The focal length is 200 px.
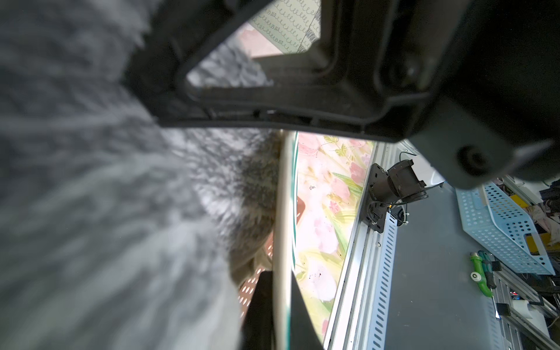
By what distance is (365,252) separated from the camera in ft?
1.50

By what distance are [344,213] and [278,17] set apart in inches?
24.96

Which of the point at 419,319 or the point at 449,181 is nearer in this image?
the point at 449,181

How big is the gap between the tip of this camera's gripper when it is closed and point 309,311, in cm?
32.7

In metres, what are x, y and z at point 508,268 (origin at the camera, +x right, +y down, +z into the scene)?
(0.728, 0.287, 0.616)

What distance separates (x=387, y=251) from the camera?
48.2cm

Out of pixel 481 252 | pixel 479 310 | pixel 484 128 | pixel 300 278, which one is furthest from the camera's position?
pixel 481 252

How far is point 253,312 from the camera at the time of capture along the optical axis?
69 millimetres

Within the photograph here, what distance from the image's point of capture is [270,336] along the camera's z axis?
0.06m

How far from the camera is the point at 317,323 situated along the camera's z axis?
352 mm

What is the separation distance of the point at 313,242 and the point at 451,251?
0.46 metres

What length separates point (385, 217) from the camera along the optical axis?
20.37 inches

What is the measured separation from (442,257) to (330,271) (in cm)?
37.4

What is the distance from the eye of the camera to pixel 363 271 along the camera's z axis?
0.43m

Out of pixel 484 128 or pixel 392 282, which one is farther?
pixel 392 282

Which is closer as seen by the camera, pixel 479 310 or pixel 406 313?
pixel 406 313

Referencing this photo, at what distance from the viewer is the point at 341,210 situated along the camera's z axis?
48.2cm

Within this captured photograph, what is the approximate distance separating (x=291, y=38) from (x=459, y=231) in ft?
2.66

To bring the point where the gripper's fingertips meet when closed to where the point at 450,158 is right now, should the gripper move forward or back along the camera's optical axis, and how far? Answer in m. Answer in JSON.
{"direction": "back", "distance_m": 0.036}

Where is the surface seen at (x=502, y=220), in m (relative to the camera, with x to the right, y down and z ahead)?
(0.830, 0.170, 0.721)

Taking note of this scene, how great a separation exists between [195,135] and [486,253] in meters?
0.92

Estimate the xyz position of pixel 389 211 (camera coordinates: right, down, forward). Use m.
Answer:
(0.312, 0.107, 0.542)

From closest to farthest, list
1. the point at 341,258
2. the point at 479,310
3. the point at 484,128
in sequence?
1. the point at 484,128
2. the point at 341,258
3. the point at 479,310

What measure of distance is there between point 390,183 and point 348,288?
249 millimetres

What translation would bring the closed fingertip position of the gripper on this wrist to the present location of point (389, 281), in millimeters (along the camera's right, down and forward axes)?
(258, 187, 353)

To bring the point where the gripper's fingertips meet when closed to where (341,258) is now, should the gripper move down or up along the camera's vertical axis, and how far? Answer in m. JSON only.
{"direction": "down", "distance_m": 0.129}

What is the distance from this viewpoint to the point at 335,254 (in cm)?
42.5
